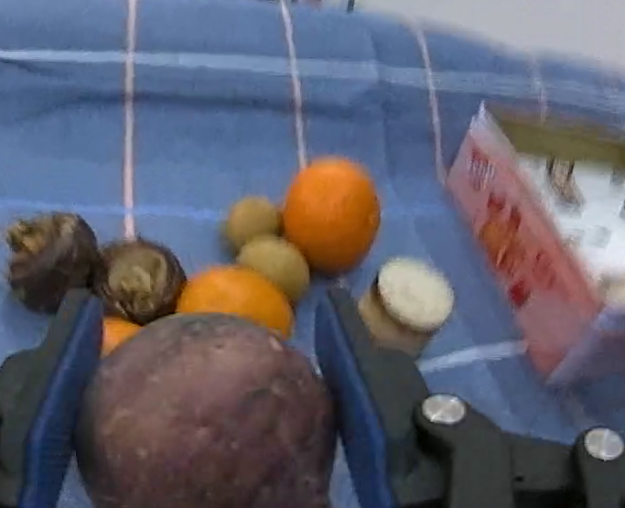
Prompt: If I'm looking through this camera, how far away is pixel (576, 147)?
Response: 33.4 centimeters.

Prompt: distance from camera to pixel (9, 70)?
Response: 24.6 centimeters.

Prompt: Can you see whether pixel (126, 348) or pixel (37, 325) is farther from the camera?
Response: Pixel (37, 325).

Prompt: Measure pixel (37, 325) to pixel (126, 348), straight line.
Response: 11.2 centimeters.

Prompt: In this picture, how far from the camera is pixel (113, 382)?
Response: 8.7 centimeters.

Prompt: Is pixel (236, 190) more than 40 centimeters from where the picture was taken? Reply YES or NO.
Response: NO.

Prompt: Depth to pixel (183, 382), please.
Response: 8.4 centimeters.

